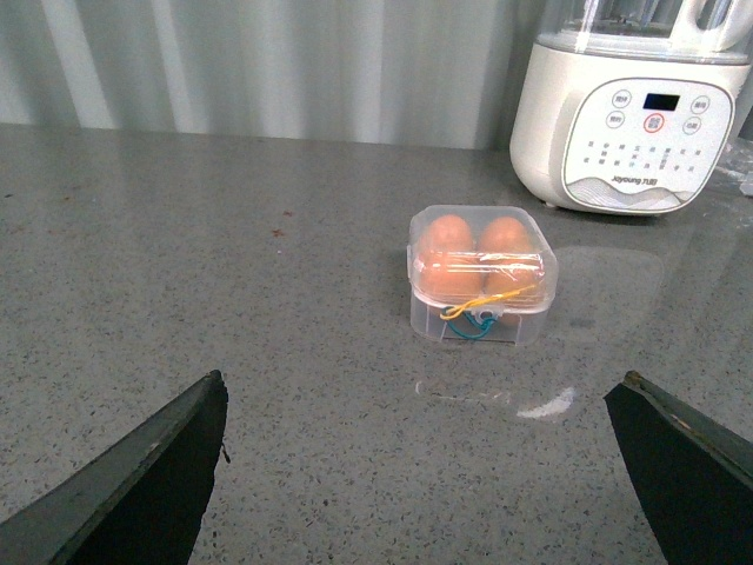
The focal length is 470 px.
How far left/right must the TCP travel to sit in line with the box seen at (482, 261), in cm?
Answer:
right: 6.1 cm
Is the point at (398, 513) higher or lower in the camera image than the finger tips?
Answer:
lower
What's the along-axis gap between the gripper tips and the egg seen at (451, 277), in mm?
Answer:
193 mm
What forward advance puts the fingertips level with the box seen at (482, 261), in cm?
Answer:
19.6 cm
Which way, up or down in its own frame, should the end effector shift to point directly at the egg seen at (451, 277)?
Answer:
down
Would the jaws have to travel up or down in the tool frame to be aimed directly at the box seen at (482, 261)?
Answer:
down
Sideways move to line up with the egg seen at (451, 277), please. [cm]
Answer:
right: 4.1 cm
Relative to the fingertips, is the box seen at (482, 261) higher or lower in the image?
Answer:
higher
